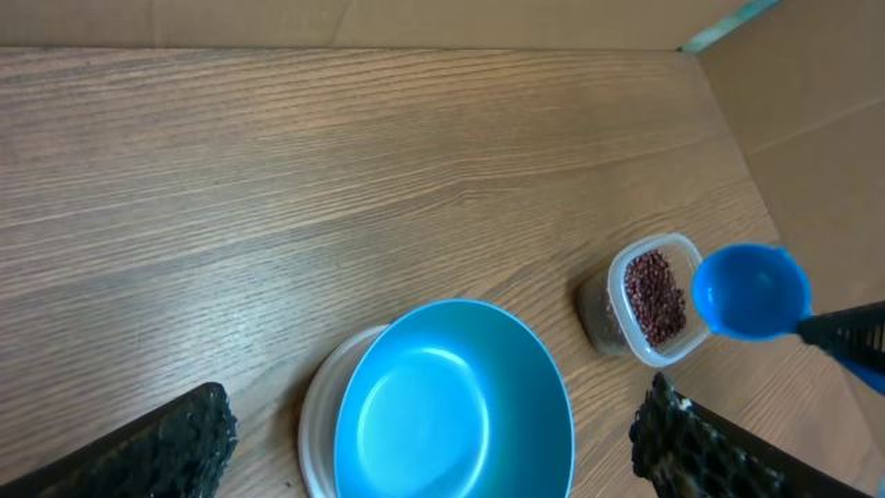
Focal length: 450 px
Which direction, right or left, gets the scoop at (751, 288) over to the bowl at (457, 426)?
[A] left [B] right
A
If the scoop at (751, 288) were slid to the bowl at (457, 426), which way would it move in the image, down or up?
[A] down [B] up
A
